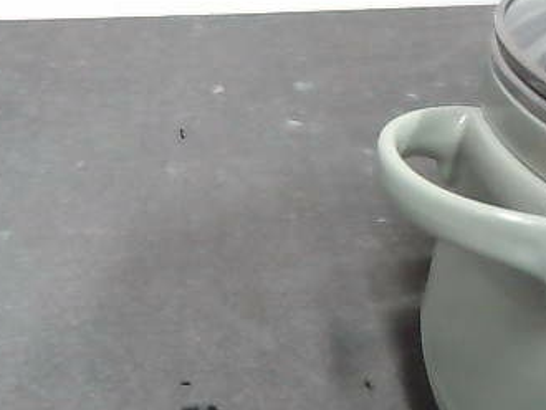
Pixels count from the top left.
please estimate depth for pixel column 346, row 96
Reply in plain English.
The distance from the camera to pixel column 346, row 96 is 0.577 m.
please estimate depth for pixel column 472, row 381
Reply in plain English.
The distance from the camera to pixel column 472, row 381 is 0.232 m.
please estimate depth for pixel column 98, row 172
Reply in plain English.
The distance from the camera to pixel column 98, row 172 is 0.462 m.
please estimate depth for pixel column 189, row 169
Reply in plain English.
The distance from the camera to pixel column 189, row 169 is 0.469 m.
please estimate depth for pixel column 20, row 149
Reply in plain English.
The distance from the camera to pixel column 20, row 149 is 0.488 m.
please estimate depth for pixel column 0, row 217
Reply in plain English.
The distance from the camera to pixel column 0, row 217 is 0.409 m.
